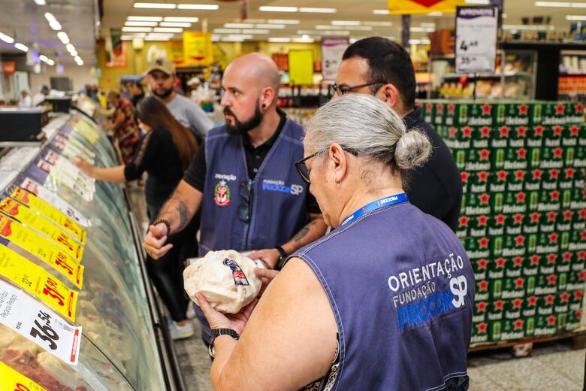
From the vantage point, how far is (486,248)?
3932 mm

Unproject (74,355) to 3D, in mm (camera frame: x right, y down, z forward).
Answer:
(-547, 400, 1499)

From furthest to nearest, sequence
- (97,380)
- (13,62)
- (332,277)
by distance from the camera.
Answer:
(13,62)
(97,380)
(332,277)

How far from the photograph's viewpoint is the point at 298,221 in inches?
101

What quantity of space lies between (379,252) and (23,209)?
1416mm

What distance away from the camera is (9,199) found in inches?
81.5

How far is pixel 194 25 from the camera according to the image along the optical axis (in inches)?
845

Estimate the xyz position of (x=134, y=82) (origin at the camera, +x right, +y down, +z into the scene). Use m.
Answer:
(-2.74, -1.95, 10.31)

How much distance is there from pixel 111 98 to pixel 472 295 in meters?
10.1

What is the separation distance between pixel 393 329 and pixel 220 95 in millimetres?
10362

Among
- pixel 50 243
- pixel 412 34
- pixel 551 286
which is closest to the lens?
pixel 50 243

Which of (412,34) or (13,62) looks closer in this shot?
(13,62)

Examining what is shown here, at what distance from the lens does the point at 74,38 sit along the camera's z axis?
34.9 feet

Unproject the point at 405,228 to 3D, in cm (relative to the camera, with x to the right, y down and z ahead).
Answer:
(24, 7, 130)

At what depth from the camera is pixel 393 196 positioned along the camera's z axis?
1366mm

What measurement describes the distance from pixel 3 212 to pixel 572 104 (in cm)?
352

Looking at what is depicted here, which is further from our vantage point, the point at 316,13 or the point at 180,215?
the point at 316,13

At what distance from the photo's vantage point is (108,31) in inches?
907

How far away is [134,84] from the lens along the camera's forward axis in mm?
9867

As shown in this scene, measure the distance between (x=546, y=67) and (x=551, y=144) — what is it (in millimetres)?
2259

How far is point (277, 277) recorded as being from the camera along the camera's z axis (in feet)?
4.14

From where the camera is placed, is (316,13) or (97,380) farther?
(316,13)

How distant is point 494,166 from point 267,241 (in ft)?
6.38
